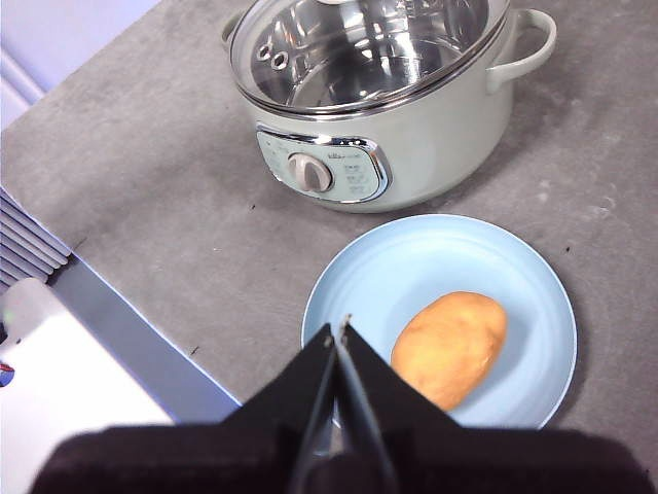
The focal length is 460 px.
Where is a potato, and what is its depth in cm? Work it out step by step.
Position in the image: (450, 348)
Opposite edges: (417, 313), (487, 372)
Apparent size = √((487 − 417)² + (372 − 313)²) = 92 px
Physical size ≈ 5.8 cm
Depth = focal length × physical size / apparent size = 460 × 5.8 / 92 = 29.0 cm
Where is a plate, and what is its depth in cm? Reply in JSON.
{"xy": [410, 268], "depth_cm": 39.8}
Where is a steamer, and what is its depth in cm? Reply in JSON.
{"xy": [410, 133], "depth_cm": 34.5}
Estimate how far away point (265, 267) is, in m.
0.444
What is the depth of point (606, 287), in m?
0.353
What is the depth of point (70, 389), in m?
0.426
